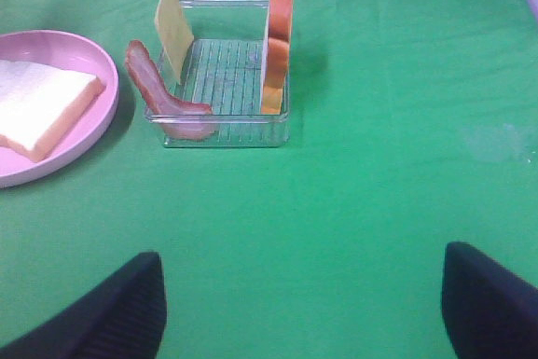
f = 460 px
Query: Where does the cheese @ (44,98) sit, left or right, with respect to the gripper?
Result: Left
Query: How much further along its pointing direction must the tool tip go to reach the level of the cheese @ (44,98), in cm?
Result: 35.6 centimeters
